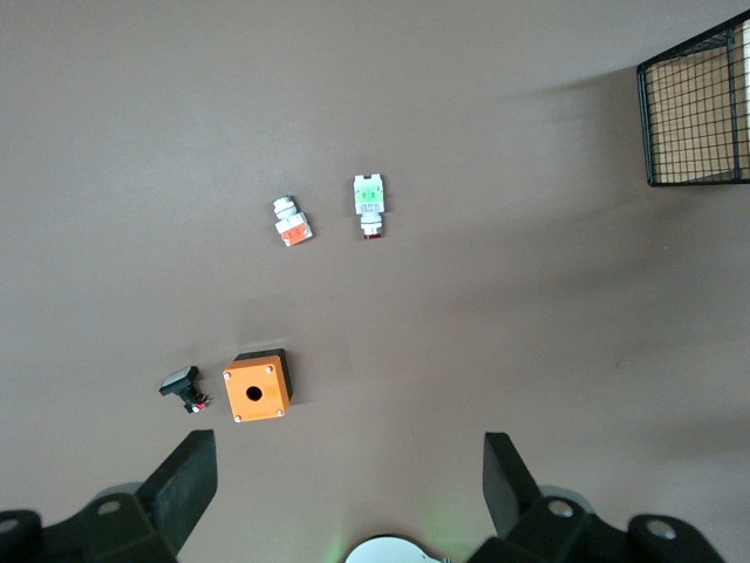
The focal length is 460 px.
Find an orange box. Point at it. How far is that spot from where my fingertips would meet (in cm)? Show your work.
Where the fingertips would meet: at (350, 458), depth ≈ 16.4 cm
Orange box: at (259, 384), depth ≈ 61.3 cm
Ahead = object depth − fingertip depth = 61.3 − 16.4 = 44.9 cm
Right of the fingertips ≈ -15.1 cm
Down from the fingertips ≈ 6.9 cm
Total distance = √(ahead² + right² + down²) = √(44.9² + (-15.1)² + 6.9²) = 47.9 cm
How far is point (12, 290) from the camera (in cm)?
64.5
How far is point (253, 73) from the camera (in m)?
0.585
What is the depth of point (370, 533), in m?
0.728
